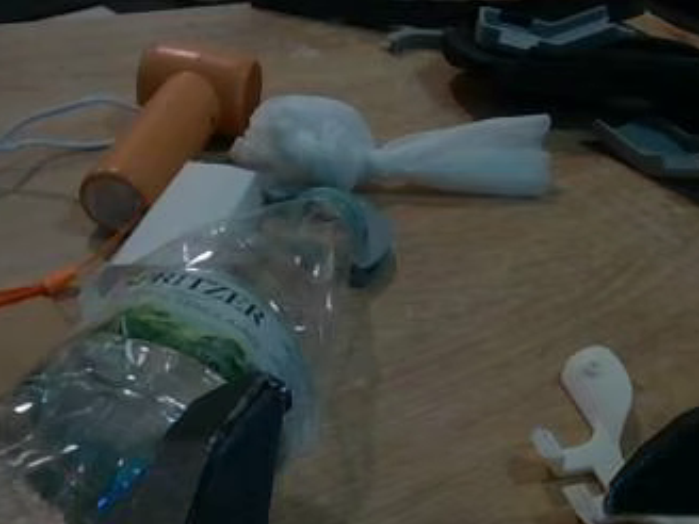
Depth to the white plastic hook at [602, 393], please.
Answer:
approx. 302 millimetres
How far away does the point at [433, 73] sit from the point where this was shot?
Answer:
approx. 537 millimetres
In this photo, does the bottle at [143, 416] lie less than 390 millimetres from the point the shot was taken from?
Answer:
yes
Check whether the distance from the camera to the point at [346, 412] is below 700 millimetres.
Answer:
yes
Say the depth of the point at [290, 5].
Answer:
approx. 588 millimetres
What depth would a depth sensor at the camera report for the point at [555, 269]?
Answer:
approx. 368 millimetres
